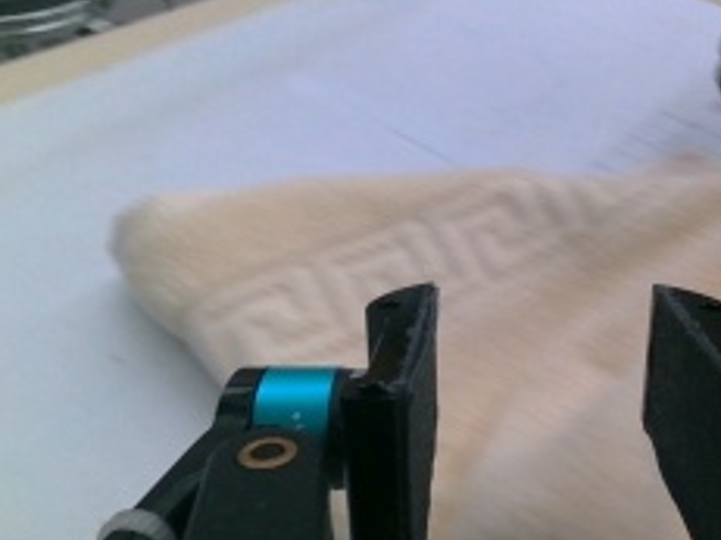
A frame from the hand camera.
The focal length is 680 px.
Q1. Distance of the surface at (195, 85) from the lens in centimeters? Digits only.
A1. 41.4

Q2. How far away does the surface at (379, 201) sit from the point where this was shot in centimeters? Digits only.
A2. 27.7

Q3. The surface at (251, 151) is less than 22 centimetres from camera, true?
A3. no

